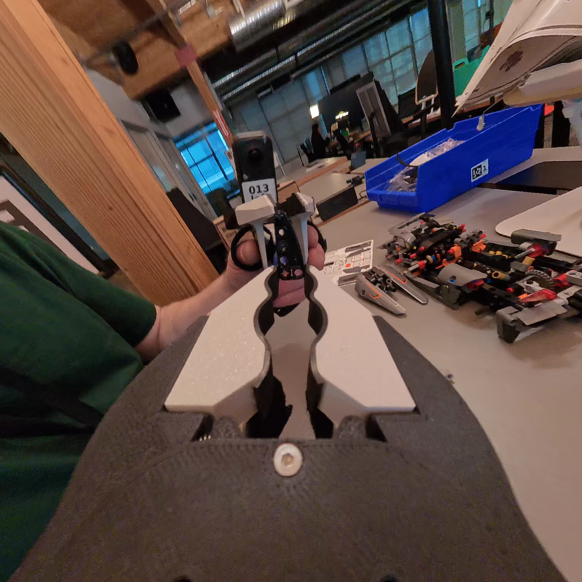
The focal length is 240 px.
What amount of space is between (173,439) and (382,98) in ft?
6.06

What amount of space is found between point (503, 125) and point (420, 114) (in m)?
2.14

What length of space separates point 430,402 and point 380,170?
0.72m

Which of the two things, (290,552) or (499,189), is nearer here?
(290,552)

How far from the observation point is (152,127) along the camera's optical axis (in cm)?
456.3

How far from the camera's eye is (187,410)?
62 millimetres

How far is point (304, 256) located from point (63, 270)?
0.32 m

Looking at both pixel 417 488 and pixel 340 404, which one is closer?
pixel 417 488

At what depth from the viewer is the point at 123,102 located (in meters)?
3.87

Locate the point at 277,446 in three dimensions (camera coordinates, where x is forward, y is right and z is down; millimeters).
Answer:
(52, -3, 33)

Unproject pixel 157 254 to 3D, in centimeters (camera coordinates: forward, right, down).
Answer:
(67.8, -37.1, -10.1)

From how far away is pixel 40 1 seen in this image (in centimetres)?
265.3

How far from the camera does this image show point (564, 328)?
0.22 metres

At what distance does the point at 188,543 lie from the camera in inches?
1.54

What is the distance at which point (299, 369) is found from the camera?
12.49 inches

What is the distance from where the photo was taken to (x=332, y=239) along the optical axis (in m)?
0.64

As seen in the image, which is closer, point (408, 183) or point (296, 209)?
point (296, 209)

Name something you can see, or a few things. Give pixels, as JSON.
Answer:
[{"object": "matte grey counter", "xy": [441, 362]}]
